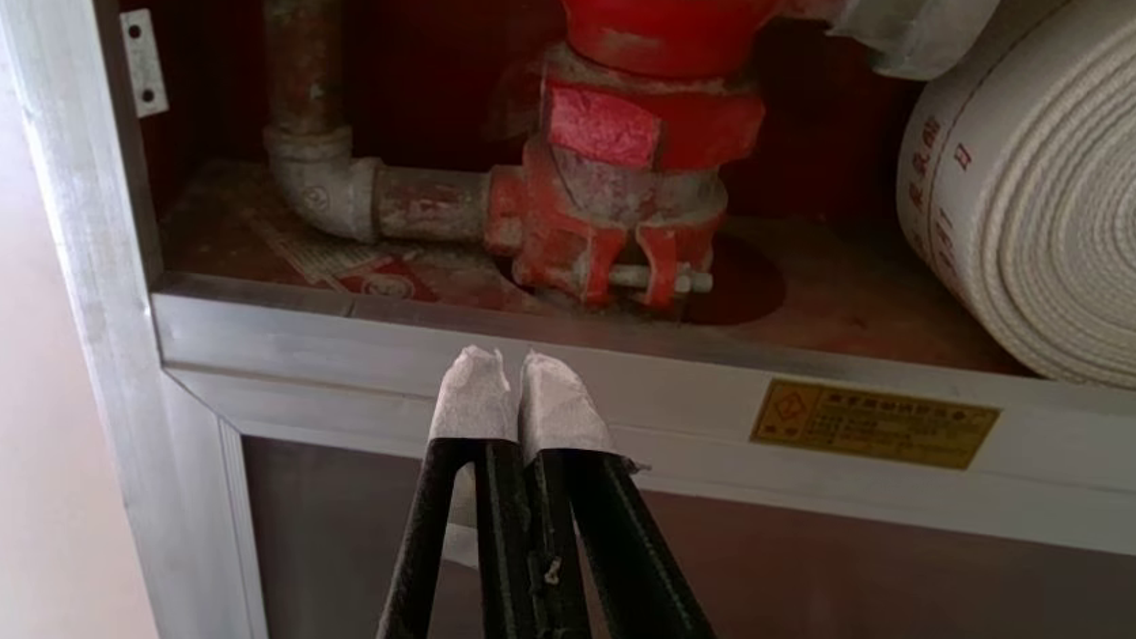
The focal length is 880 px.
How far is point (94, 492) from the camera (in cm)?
82.6
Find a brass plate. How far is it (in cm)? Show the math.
Pixel: (875, 423)
Edge pixels: (759, 409), (984, 440)
Span in pixels = sqrt((984 - 759)**2 + (440 - 409)**2) = 227 px
True span ~ 9.4 cm
Depth = focal length * true span / span in pixels = 880 * 9.4 / 227 = 36.4 cm
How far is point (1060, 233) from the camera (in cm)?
34.7
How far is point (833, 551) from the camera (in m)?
0.425
